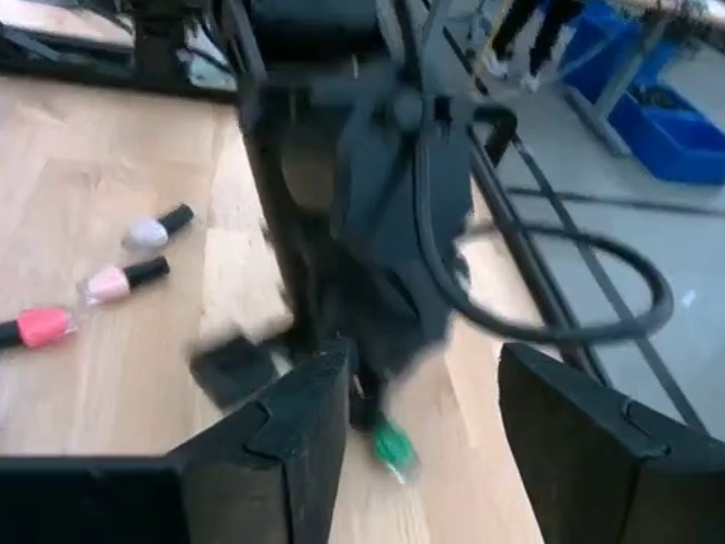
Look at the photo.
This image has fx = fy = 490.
The camera sees pixel (136, 29) at a depth of fifty-one centimetres.
The camera sees pixel (626, 77) at a depth of two hundred seventy-six centimetres.
The camera sees pixel (98, 256) at a depth of thirty-eight centimetres.
The camera sees pixel (657, 163) at a depth of two hundred sixty-eight centimetres.
